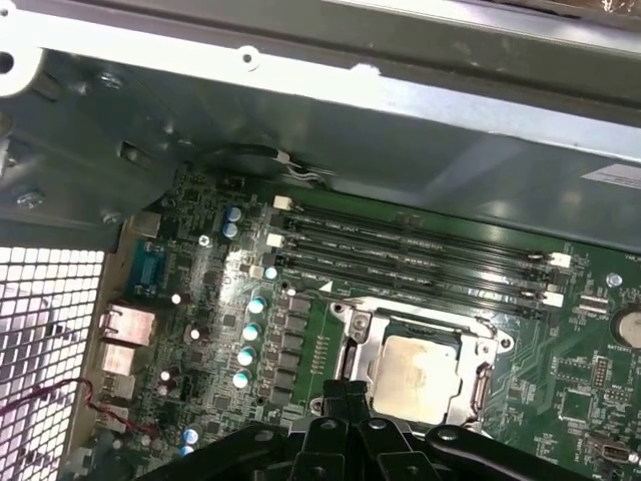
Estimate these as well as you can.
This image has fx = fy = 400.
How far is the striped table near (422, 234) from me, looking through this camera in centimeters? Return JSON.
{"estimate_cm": null}
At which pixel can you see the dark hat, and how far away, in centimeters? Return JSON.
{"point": null, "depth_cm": null}
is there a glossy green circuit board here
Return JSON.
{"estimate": true}
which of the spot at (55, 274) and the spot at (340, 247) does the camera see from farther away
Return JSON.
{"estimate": "spot at (340, 247)"}
